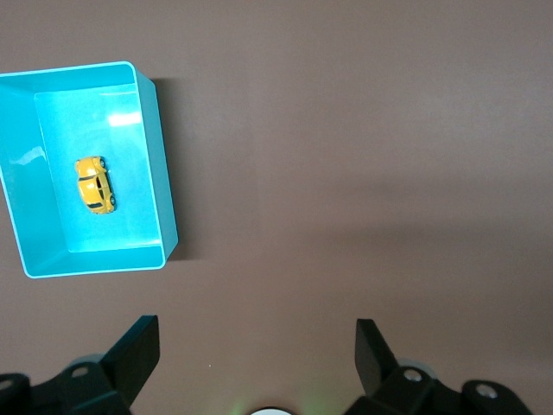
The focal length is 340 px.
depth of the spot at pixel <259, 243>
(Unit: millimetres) Its depth is about 640 mm.
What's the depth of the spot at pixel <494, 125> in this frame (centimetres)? The spot at pixel <494, 125> sits about 59.1 cm away.
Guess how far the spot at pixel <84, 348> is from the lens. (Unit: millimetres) 691 mm, roughly.
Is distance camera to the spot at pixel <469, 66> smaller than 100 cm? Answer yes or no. yes
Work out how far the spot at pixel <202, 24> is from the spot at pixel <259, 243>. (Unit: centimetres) The distance is about 39.7 cm.
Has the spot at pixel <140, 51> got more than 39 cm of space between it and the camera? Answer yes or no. yes
